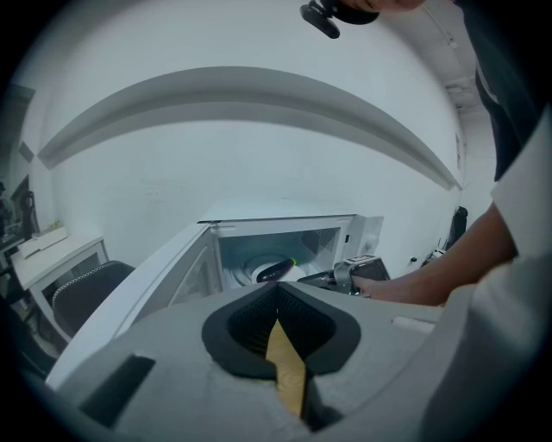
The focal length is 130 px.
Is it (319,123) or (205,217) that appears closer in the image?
(205,217)

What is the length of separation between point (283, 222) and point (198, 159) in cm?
52.2

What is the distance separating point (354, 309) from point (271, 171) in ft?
1.970

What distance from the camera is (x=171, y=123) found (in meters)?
0.424

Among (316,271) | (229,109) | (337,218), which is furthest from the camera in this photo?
(229,109)

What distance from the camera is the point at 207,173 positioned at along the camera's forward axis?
526 millimetres

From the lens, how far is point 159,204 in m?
0.500

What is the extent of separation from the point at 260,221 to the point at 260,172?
412 mm

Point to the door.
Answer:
(146,277)

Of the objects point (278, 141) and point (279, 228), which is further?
point (278, 141)

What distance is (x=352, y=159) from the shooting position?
2.191 feet

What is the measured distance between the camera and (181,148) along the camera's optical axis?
1.545ft

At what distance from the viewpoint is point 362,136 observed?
65.0cm

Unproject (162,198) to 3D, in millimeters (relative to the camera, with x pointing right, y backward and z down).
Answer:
(-544, -497, -103)

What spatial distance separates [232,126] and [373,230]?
67.8cm

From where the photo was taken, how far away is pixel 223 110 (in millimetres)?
470

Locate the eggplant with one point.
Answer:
[277, 270]

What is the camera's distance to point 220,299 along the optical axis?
73 mm

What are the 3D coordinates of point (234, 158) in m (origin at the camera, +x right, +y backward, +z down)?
(-0.193, -0.537, -0.276)
